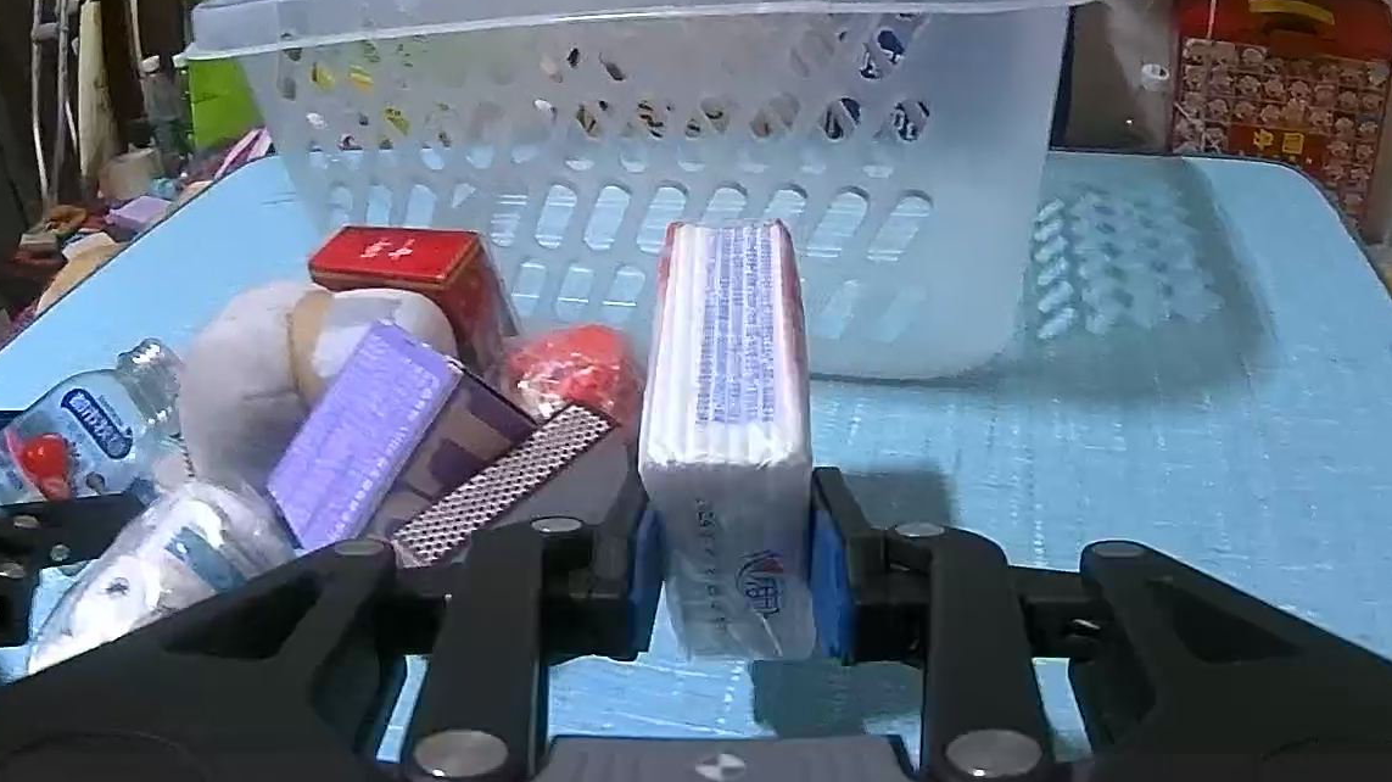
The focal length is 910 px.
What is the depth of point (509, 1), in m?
0.205
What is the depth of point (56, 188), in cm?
132.0
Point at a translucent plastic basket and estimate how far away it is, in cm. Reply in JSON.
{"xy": [672, 141], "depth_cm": 22.8}
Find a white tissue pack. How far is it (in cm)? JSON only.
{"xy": [733, 385], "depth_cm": 12.5}
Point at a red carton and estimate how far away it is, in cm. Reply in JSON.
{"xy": [1281, 68], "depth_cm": 83.2}
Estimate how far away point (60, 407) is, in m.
0.205
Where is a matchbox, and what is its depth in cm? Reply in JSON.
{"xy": [502, 482], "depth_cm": 17.8}
